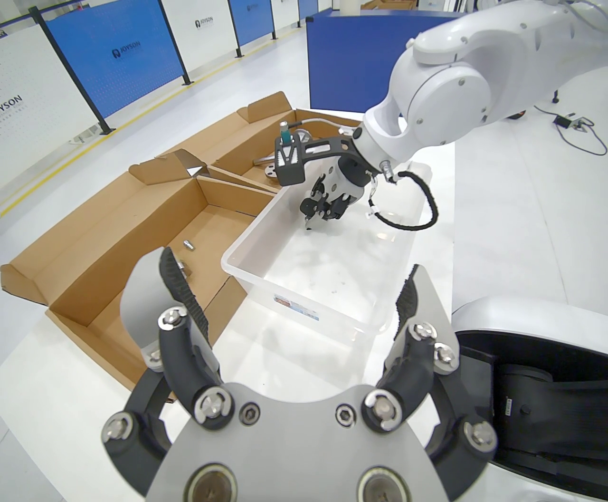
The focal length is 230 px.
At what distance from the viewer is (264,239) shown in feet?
1.13

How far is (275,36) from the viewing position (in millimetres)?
4411

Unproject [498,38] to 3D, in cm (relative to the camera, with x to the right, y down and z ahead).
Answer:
(16.7, -18.0, 16.3)

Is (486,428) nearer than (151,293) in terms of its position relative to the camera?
Yes

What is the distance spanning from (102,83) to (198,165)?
278.3cm

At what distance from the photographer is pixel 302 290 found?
34.4 cm

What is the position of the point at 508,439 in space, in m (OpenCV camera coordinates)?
(0.505, 0.435, 0.480)

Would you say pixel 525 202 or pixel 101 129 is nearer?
pixel 525 202

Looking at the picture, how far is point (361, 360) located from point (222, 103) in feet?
9.75

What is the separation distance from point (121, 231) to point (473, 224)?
148.2cm

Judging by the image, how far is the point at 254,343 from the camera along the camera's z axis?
0.987 feet

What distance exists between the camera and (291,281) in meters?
0.36

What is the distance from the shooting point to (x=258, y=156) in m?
0.54

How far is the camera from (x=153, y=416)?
72 mm

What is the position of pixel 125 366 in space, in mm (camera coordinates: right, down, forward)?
(-202, 130, 257)

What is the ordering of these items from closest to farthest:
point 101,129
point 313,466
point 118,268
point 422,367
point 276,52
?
point 313,466
point 422,367
point 118,268
point 101,129
point 276,52

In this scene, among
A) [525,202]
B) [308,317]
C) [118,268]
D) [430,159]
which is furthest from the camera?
[525,202]

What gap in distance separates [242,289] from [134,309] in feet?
0.83

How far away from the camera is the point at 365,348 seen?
11.18 inches

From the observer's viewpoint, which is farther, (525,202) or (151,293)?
(525,202)

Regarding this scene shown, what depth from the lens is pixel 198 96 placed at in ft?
8.92

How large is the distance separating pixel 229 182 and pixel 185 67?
146.24 inches

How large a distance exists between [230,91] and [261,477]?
347.1 cm
